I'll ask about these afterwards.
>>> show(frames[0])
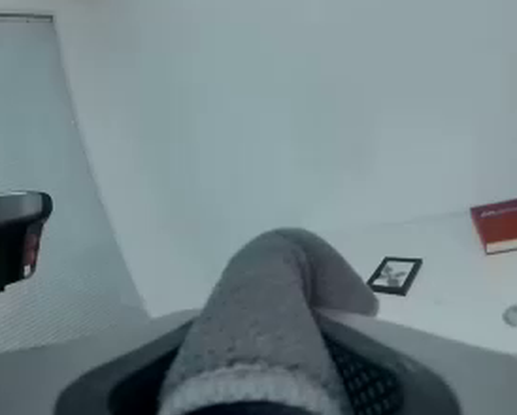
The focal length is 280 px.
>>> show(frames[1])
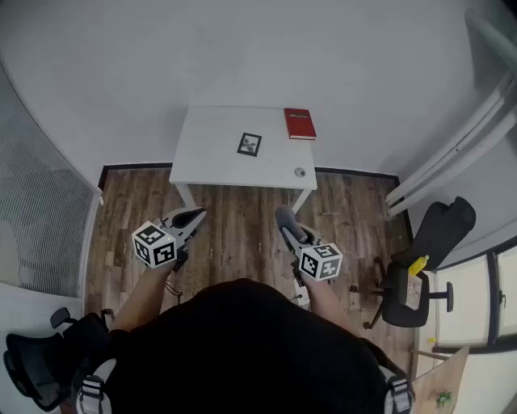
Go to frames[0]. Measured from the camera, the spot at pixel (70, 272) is 140.8 centimeters away.
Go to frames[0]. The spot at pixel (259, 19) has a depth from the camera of 96.8 centimeters.
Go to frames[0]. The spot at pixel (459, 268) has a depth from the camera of 62.2 centimeters.
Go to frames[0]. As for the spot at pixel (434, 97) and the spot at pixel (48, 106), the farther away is the spot at pixel (48, 106).
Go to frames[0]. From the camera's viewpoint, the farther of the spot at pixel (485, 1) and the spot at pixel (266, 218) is the spot at pixel (266, 218).
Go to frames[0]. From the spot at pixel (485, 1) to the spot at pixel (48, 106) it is 204.1 centimeters.
